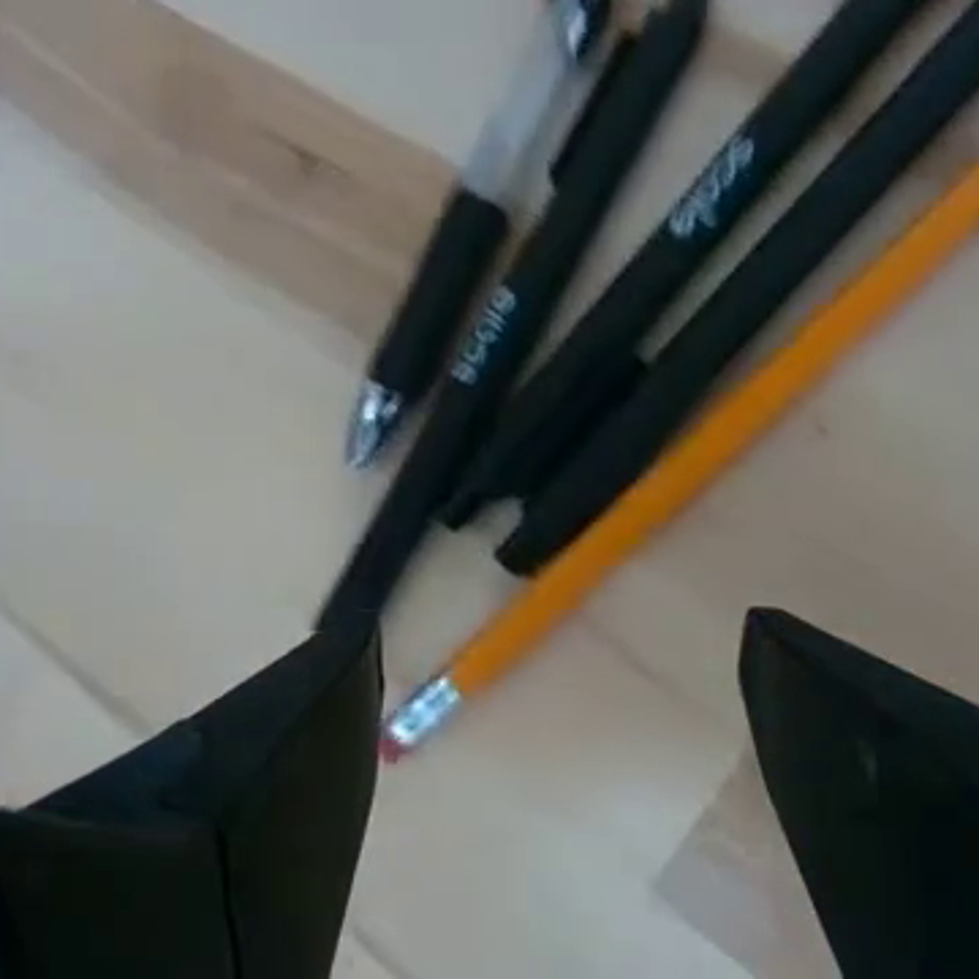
[request] Which direction and how far sideways to align the fingertips with the slim black pen @ 469,235 in centimetres? Format: JSON Use signs: + is right.
[reply] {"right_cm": -1.4}
[request] Which direction and how far sideways to align the fingertips with the orange pencil in centimetres? Format: JSON Count right as positive.
[reply] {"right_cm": 3.0}
[request] How much reach is still needed along the approach axis to get level with the orange pencil in centimetres? Format: JSON
[reply] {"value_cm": 4.4}
[request] How far forward until the jaws are level with the slim black pen @ 469,235 in centimetres? Format: JSON
[reply] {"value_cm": 7.1}
[request] In the wrist-mounted camera's picture, how far above or below the tool's aim does the orange pencil appear in centimetres? Format: JSON Use signs: + is down.
[reply] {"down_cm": -1.8}
[request] Using the camera on my hand, how far up or down is the slim black pen @ 469,235 from where I point in centimetres? Format: JSON Count down as positive.
[reply] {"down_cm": -4.6}
